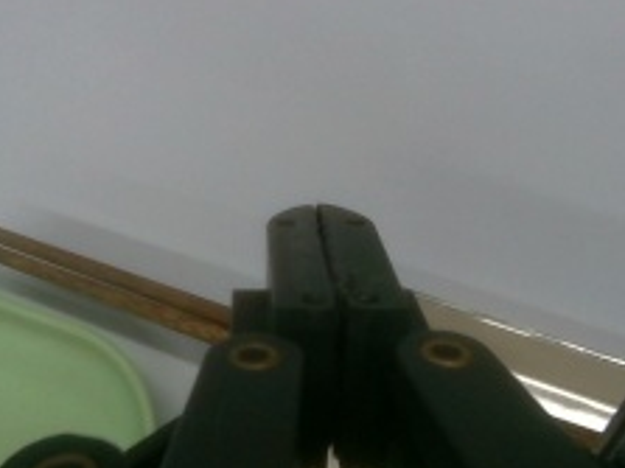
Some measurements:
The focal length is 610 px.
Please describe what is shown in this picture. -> A dark robotic gripper is seen over a pale surface, with part of a light green object at the lower left, a brown strip resembling wood to the left of the fingers, and a shiny, metallic-looking strip to the right.
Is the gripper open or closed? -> The gripper appears to be closed, with its two fingers pressed together.
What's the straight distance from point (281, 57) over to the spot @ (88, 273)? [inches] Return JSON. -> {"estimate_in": 3.9}
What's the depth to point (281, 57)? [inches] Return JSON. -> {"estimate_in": 8.3}
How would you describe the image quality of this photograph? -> The photograph is somewhat blurry and low in resolution, with rather dull lighting.
